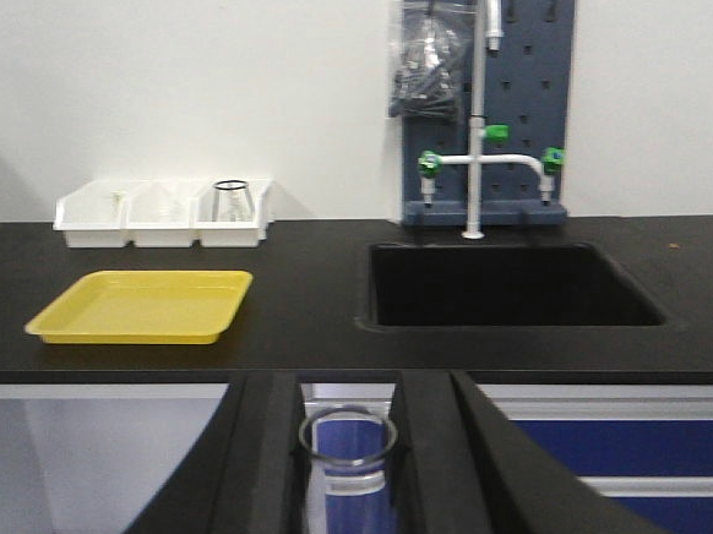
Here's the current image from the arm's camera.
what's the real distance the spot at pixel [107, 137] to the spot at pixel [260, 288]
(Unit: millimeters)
671 mm
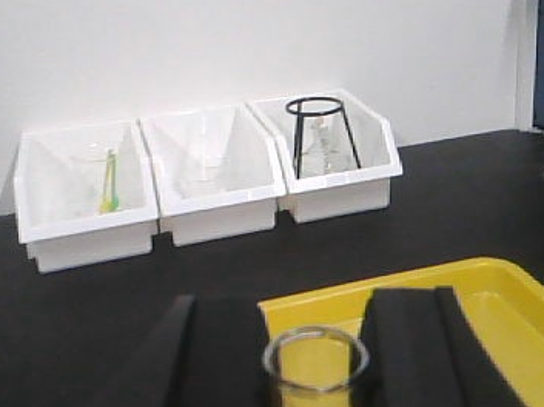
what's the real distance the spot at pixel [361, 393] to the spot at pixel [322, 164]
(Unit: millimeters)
968 mm
